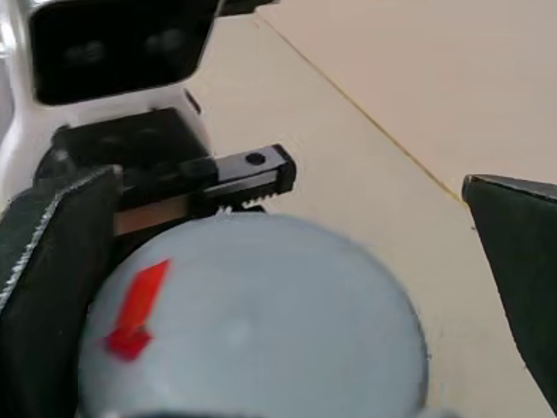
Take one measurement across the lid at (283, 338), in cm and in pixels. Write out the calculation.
Actual size ≈ 4.8 cm
Edge pixels: (97, 298), (425, 370)
Size in pixels = √((425 − 97)² + (370 − 298)²) = 336 px
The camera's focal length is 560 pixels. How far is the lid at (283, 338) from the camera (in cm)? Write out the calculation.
Distance from the camera = focal length × actual size / size in pixels = 560 × 4.8 / 336 = 8.0 cm
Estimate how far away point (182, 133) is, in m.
0.154
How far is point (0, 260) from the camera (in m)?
0.064
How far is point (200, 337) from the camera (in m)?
0.076
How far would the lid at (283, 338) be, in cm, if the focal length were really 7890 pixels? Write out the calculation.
Distance from the camera = focal length × actual size / size in pixels = 7890 × 4.8 / 336 = 112.7 cm
